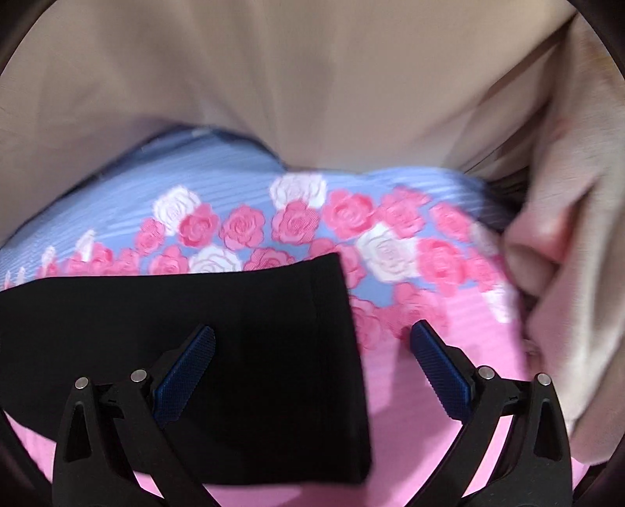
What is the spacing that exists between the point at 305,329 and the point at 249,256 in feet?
0.153

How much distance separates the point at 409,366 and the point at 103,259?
0.634ft

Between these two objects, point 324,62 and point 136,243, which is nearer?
point 324,62

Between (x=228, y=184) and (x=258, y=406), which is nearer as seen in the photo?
(x=258, y=406)

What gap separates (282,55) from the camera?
8.9 cm

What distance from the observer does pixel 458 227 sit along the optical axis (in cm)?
12.1

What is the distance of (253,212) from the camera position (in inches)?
5.19

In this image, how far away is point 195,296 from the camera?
109 mm

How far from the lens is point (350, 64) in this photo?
0.296 feet

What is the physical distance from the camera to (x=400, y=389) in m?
0.084

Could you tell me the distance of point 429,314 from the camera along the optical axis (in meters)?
0.099

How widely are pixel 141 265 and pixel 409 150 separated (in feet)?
0.596

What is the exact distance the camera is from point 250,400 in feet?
0.285

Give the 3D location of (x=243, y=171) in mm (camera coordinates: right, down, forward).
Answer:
(-44, -53, 146)

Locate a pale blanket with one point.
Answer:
(566, 273)

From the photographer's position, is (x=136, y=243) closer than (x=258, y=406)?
No

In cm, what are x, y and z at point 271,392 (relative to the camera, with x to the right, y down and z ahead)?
(-1.6, 5.8, 8.8)

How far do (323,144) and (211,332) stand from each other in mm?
121
